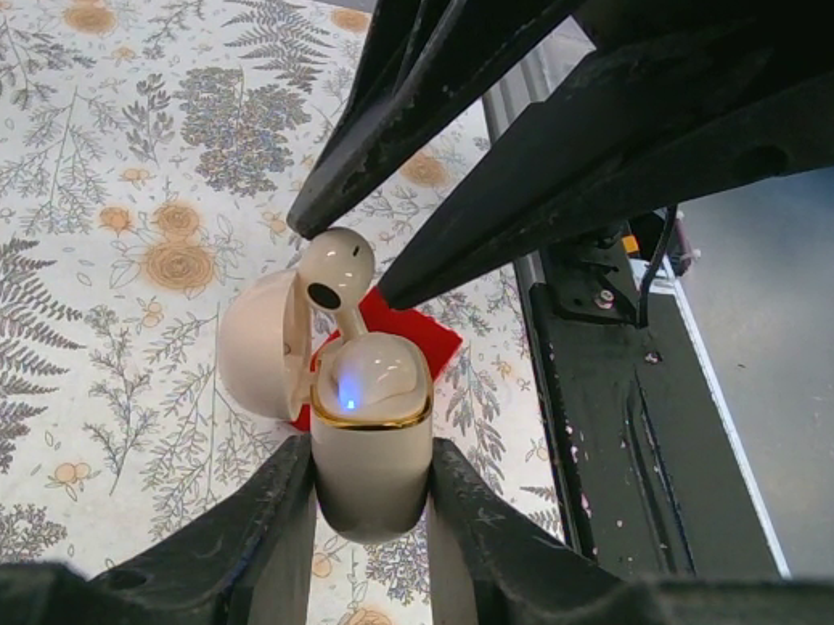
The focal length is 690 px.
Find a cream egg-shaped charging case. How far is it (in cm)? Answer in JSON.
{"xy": [368, 436], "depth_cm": 11.7}
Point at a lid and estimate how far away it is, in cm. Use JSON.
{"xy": [264, 320], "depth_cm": 11.7}
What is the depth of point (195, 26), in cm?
59.5
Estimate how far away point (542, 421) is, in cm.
43.6
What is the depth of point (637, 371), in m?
0.476
